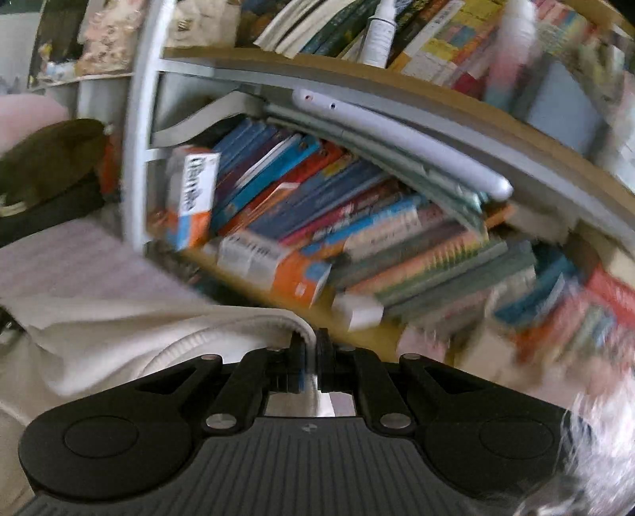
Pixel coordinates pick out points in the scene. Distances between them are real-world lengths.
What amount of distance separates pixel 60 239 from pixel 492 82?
2.191 ft

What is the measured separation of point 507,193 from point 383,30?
0.710 feet

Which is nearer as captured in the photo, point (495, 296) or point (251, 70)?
point (495, 296)

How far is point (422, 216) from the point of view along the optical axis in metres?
0.33

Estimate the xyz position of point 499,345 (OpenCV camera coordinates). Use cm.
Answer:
(21.7, 9.3, 27.6)

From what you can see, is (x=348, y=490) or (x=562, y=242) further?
(x=562, y=242)

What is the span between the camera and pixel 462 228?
31.6 centimetres

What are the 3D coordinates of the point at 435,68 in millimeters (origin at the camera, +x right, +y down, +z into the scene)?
(140, -214, 251)

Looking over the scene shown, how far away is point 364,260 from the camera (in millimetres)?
385

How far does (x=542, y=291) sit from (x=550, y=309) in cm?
2.6

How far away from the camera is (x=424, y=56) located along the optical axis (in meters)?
0.25

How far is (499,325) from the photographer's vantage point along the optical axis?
1.001ft

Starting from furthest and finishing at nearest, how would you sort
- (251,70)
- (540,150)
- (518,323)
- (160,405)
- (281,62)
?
1. (251,70)
2. (518,323)
3. (281,62)
4. (540,150)
5. (160,405)

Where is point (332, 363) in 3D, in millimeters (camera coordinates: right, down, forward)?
(8, 33, 95)

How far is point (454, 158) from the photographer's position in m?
0.21

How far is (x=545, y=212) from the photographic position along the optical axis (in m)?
0.32

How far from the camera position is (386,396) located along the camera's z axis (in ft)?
0.21

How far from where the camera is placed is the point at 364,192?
339 millimetres

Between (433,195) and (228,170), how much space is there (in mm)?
291

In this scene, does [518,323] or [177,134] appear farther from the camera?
[177,134]

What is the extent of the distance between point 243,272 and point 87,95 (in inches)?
26.44

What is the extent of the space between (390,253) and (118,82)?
81.3 cm

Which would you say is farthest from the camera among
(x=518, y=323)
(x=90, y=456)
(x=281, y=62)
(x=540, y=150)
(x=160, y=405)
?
(x=518, y=323)
